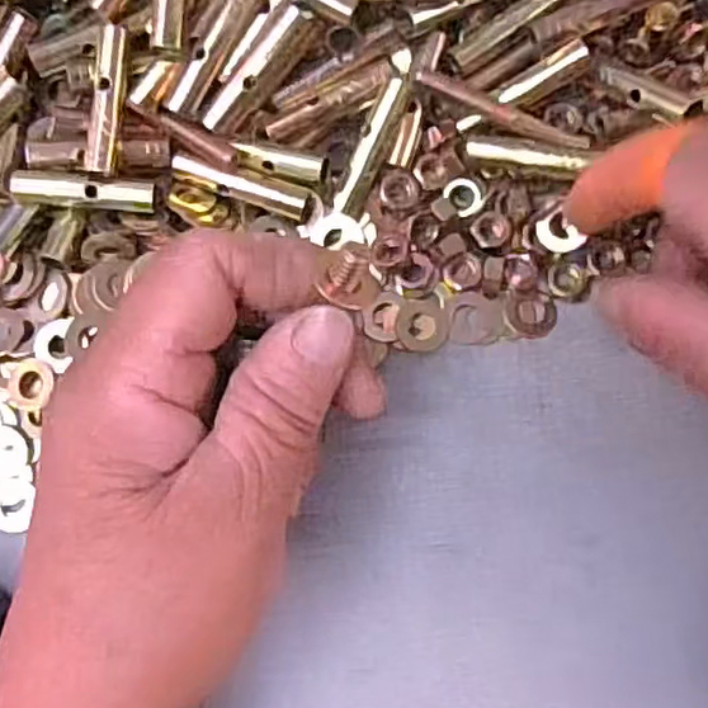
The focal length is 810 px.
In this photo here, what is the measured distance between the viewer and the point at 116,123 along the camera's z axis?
0.772 feet

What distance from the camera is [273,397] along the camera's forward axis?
182 mm

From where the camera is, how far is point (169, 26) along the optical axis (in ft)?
0.749

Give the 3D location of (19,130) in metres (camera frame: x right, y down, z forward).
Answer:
(-0.107, -0.071, 0.253)

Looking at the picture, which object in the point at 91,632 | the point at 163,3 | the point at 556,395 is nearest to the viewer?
the point at 91,632

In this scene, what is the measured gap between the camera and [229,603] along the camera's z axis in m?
0.173

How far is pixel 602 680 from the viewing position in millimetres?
236

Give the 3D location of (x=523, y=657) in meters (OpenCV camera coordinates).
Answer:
(0.048, 0.087, 0.237)

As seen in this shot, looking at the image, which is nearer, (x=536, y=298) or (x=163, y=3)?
(x=163, y=3)

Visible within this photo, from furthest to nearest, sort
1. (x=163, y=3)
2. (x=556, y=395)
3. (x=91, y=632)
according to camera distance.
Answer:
(x=556, y=395), (x=163, y=3), (x=91, y=632)

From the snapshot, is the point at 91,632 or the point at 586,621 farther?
the point at 586,621

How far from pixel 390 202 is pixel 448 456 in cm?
8.0

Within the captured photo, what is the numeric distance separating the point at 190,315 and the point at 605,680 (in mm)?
159

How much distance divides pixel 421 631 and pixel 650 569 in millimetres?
68

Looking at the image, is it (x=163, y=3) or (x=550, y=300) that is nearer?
(x=163, y=3)

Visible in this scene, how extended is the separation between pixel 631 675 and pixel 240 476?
0.136 meters

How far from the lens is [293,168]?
0.246 metres

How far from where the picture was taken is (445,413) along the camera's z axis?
0.250 m

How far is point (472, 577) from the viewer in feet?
0.786

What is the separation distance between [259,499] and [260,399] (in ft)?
0.073

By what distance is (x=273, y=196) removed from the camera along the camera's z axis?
0.246 metres

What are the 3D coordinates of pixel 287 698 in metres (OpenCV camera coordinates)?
(-0.020, 0.100, 0.237)

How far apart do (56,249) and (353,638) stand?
0.146m
